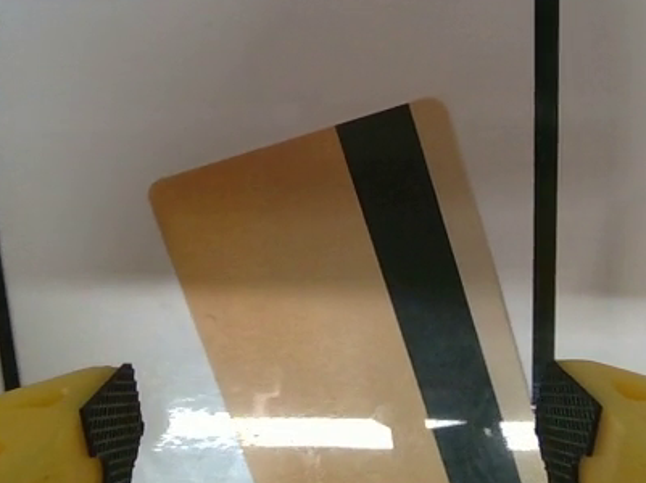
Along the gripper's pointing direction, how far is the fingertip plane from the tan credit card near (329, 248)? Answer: It's 2.6 cm.
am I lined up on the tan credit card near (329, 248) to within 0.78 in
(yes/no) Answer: Yes
